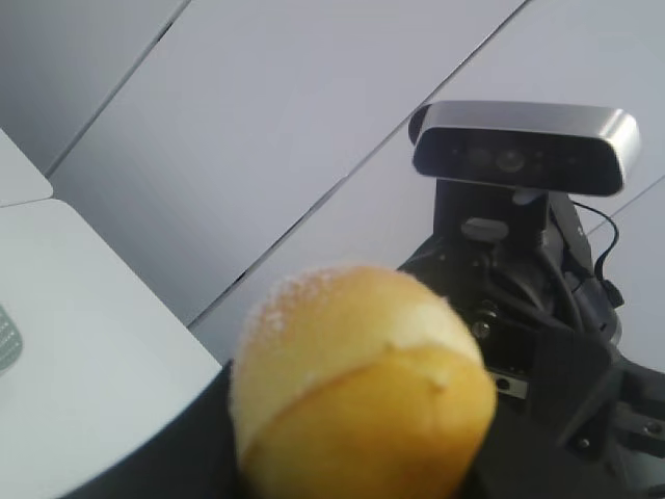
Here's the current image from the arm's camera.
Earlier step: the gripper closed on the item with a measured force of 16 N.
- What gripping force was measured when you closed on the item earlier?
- 16 N
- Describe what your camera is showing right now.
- A blurry golden-brown, bread-like object with a pale, powdery-looking top fills the lower middle, with a silver-and-black camera on a black robotic arm to the right and a white surface and pale grey panels behind.
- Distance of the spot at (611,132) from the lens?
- 6.6 inches
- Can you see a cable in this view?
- Yes, a thin black one
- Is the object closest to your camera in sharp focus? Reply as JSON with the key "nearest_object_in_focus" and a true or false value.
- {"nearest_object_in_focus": false}
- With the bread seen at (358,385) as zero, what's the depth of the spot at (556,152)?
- 4.3 inches
